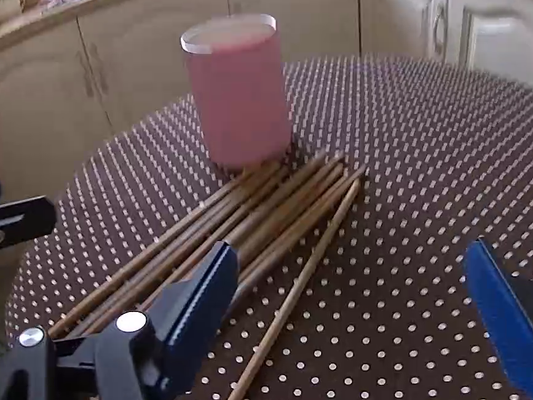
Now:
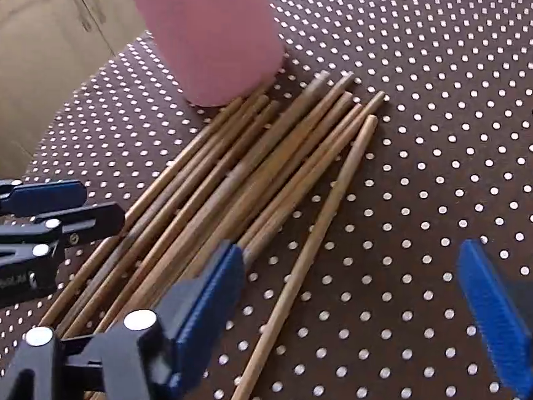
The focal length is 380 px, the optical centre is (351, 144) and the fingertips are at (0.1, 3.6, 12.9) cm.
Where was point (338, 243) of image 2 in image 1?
[332, 263]
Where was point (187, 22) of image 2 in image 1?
[227, 101]
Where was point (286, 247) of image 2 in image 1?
[293, 264]
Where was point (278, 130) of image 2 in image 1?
[290, 185]
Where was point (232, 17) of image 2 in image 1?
[259, 103]
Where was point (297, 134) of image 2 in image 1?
[303, 189]
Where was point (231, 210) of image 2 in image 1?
[254, 235]
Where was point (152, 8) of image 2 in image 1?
[205, 87]
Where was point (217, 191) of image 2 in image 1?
[241, 224]
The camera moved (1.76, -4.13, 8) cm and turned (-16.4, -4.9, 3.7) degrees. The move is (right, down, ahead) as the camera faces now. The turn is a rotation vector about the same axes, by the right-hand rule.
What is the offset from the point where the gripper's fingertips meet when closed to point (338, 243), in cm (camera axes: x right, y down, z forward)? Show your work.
Match in image 1: (332, 263)
Lens distortion: small
Without the rotation = (332, 263) rotated by (16.4, 4.9, -3.7) degrees = (369, 150)
Disparity in y = 150 - 243 = -93 px
Pixels from centre = 150 - 144 = 6 px
Depth = (focal length * move down - pixels from centre * move ahead) / disparity = (380 * (-4.13) - 6 * 8) / (-93) = (-1569.4 - 48) / (-93) = -1617.4 / (-93) = 17.4 cm
Right of the camera = (x - centre x) * depth / focal length = (338 - 351) * 17.4 / 380 = -0.6 cm
Down from the camera = (y - centre y) * depth / focal length = (243 - 144) * 17.4 / 380 = 4.5 cm
From the fingertips = (right, down, depth) - fingertips = (-0.6, 4.5, 17.4) - (0.1, 3.6, 12.9) = (-0.7, 0.9, 4.5) cm
Between the fingers? no
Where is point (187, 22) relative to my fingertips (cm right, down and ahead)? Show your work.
Match in image 1: (227, 101)
Lens distortion: too large to triangulate
Estimated depth: about 19.1 cm
Right of the camera: about -9.2 cm
Down from the camera: about -6.9 cm
From the fingertips = (right, down, depth) - fingertips = (-9.2, -6.9, 19.1) - (0.1, 3.6, 12.9) = (-9.3, -10.5, 6.2) cm
Between the fingers? no
